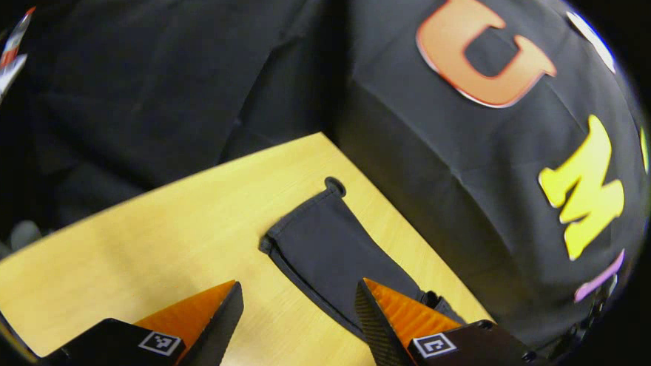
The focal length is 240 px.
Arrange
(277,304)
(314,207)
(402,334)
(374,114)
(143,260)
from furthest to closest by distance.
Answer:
(374,114), (314,207), (277,304), (143,260), (402,334)

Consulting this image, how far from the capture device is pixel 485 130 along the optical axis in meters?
0.413

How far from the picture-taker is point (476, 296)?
550mm

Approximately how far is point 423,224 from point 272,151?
429mm

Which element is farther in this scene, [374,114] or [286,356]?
[374,114]

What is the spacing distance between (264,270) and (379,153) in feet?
1.361

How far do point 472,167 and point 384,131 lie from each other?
22.4cm

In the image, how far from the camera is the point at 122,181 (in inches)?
24.19

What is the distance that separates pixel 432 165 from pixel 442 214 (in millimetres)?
144

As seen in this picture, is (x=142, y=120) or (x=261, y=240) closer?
(x=261, y=240)

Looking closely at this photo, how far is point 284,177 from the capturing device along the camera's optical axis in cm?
40.9

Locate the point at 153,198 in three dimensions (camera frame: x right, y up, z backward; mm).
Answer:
(-204, -20, -228)

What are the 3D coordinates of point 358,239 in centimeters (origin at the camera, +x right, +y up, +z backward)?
(5.8, -11.0, -39.3)

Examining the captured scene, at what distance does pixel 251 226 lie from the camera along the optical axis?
295 mm

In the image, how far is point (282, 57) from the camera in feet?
1.684

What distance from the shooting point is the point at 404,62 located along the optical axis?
1.425 ft

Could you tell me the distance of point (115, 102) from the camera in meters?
0.361

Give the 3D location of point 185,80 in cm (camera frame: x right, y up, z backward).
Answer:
(-31.8, 27.7, -43.2)

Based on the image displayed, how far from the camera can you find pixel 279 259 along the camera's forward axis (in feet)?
0.898

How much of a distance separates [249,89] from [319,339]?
2.034 feet

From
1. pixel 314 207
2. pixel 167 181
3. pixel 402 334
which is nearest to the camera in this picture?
pixel 402 334

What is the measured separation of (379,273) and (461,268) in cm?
37.8
